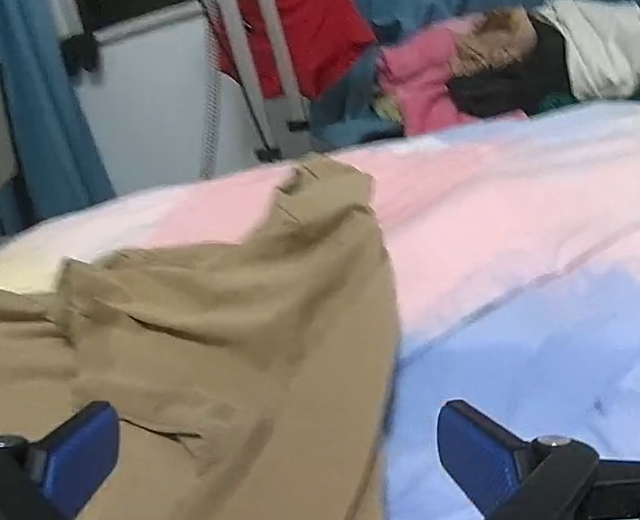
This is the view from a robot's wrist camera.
Figure out whether the point at <177, 56> or the point at <484, 241> is nearer the camera. Answer: The point at <484, 241>.
Depth of the point at <175, 3> from the viewer? Roughly is fine. Answer: 6 ft.
Depth estimate for the point at <418, 2>, please. Roughly is fine. Answer: 5 ft.
Farther one, the point at <151, 17> or the point at <6, 340>? Answer: The point at <151, 17>.
Distance of the point at <540, 129> from the lens? Roughly is fine. Answer: 2 ft.
Distance between the point at <540, 129> and the point at <418, 2> please
Roughly is fine. Answer: 3 ft.
